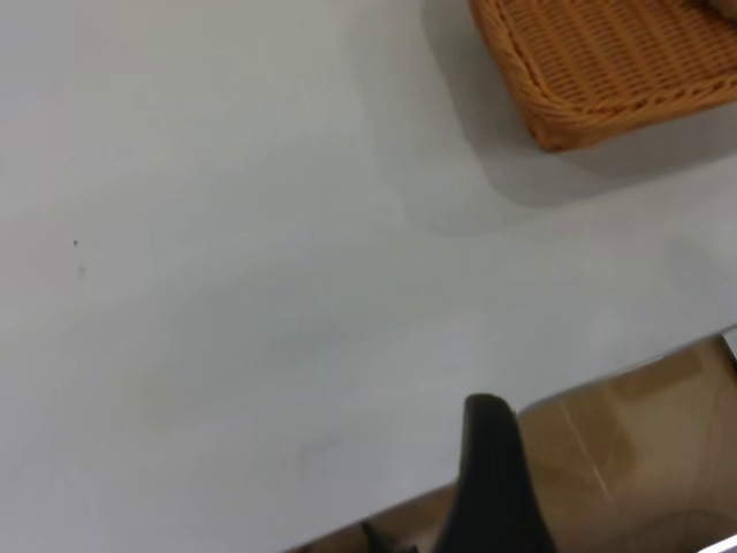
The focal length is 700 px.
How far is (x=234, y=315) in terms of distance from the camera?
1.492ft

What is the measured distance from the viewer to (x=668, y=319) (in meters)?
0.457

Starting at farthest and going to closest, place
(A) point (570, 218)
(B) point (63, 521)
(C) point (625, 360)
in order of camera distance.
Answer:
(A) point (570, 218) → (C) point (625, 360) → (B) point (63, 521)

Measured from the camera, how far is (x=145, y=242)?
1.558 ft

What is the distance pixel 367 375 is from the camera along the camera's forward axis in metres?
0.439

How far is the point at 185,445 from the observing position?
422 mm

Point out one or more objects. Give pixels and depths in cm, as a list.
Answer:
- basket (599,69): 50.1 cm

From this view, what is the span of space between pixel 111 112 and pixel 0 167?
0.084m

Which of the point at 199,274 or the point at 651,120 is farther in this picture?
the point at 199,274

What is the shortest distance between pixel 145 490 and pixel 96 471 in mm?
32

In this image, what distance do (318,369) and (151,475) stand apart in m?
0.114

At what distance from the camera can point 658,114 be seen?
0.407 meters

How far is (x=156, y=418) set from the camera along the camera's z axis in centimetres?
42.8

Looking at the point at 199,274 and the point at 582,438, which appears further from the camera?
the point at 582,438

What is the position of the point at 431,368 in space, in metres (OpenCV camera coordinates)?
(0.034, 0.053, 0.442)

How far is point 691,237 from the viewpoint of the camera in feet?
1.578

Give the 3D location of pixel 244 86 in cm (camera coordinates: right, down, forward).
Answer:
(-9.7, -14.6, 52.5)

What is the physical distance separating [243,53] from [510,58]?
0.220 metres
